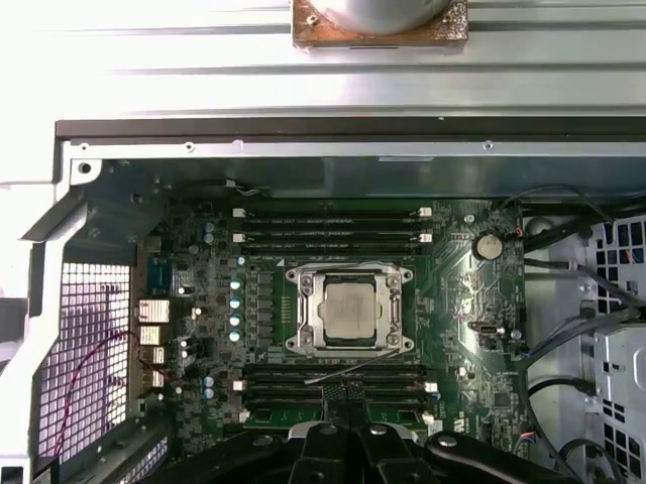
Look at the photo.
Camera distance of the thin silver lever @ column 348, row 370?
31.8 cm
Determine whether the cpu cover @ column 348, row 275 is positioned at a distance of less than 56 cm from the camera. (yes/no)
yes
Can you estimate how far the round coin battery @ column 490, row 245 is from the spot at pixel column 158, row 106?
31.4 cm
